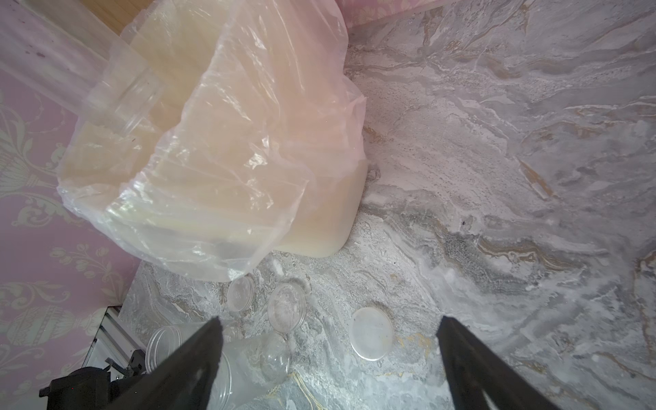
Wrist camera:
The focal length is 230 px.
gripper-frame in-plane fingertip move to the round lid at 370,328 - right 5 centimetres, down 18 centimetres
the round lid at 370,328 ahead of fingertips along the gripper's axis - 13 centimetres
